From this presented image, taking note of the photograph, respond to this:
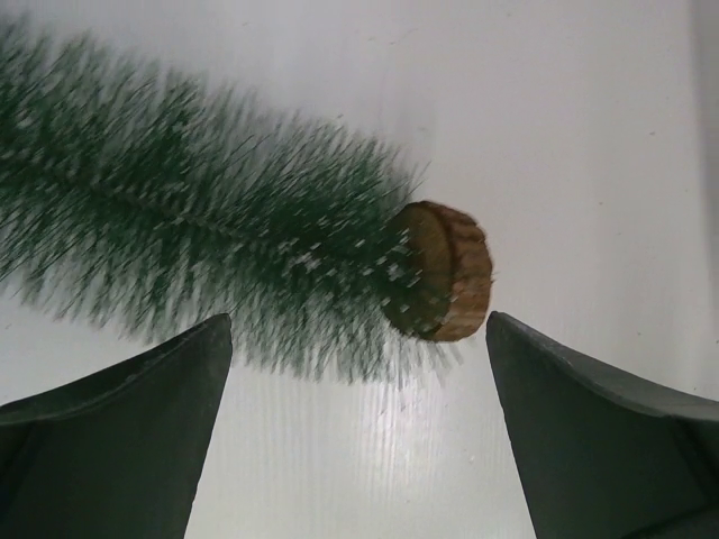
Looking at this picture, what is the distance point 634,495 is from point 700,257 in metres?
0.391

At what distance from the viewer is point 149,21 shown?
0.805 feet

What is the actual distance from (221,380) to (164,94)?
0.185m

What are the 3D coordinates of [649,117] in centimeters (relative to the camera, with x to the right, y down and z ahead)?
(22.9, -12.4, 34.6)

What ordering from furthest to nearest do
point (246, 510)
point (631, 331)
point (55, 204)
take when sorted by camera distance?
1. point (631, 331)
2. point (246, 510)
3. point (55, 204)

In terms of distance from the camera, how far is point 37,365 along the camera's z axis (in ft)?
0.799

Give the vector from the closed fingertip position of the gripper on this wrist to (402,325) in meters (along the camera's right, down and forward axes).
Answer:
(0.024, 0.012, 0.102)

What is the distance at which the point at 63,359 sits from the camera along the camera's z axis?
247mm

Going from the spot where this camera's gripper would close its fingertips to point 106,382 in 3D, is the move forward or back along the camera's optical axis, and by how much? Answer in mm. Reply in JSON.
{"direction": "back", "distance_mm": 60}

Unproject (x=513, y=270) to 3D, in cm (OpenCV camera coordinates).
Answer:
(11.1, -0.2, 32.2)

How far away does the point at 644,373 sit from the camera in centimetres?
36.5

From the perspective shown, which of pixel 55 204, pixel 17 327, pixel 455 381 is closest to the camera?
pixel 55 204

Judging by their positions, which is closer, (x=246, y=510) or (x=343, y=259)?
(x=343, y=259)

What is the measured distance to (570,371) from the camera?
0.309 ft

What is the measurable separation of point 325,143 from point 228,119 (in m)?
0.059

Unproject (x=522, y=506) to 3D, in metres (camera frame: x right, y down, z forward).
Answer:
(0.126, 0.184, 0.342)

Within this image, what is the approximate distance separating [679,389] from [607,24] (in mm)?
307

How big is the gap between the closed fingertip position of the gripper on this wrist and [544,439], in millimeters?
68

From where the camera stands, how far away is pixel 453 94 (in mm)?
299

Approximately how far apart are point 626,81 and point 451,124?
0.513ft

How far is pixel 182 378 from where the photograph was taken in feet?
0.362

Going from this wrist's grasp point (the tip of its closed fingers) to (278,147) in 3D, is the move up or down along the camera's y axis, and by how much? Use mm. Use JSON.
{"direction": "up", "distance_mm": 95}

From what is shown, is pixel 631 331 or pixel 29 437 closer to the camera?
pixel 29 437

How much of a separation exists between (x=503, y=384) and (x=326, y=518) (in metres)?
0.221

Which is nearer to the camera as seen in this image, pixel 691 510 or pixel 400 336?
pixel 691 510

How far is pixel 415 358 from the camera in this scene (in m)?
0.306

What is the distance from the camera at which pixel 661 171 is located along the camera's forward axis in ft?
1.158
